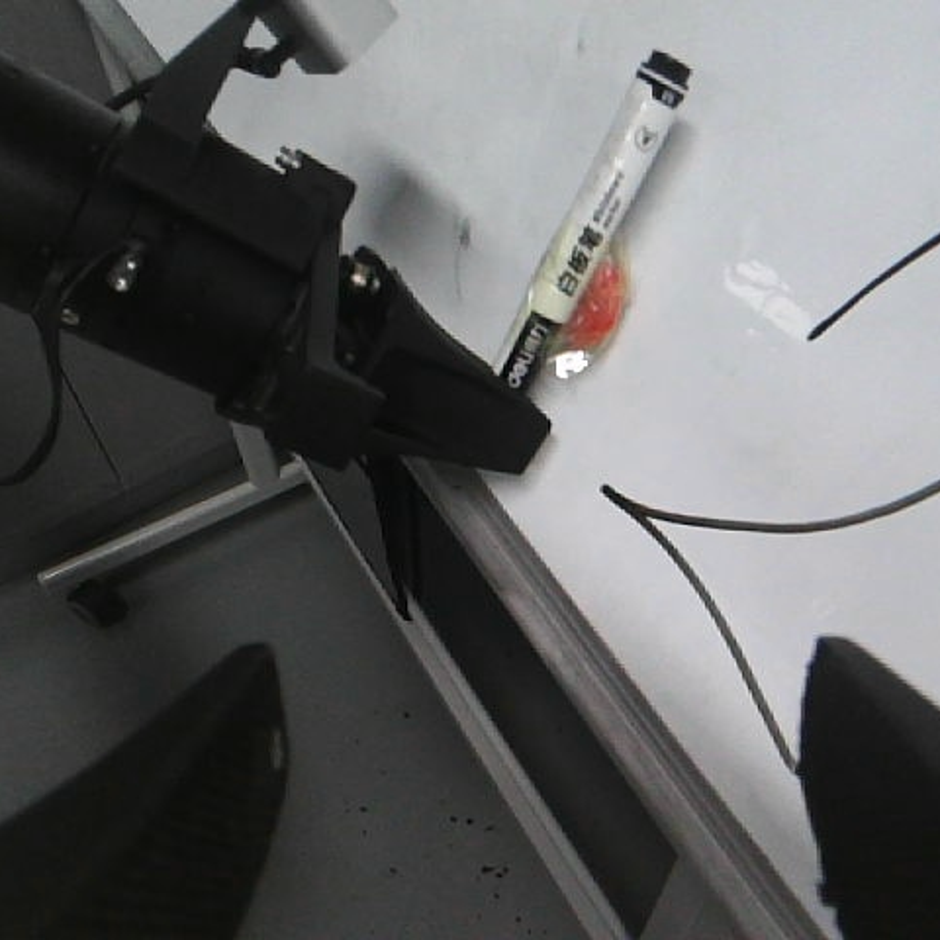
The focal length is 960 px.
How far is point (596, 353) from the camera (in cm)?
30.5
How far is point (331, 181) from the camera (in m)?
0.251
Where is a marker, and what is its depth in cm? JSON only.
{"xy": [649, 108], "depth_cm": 27.8}
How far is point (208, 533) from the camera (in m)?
1.342
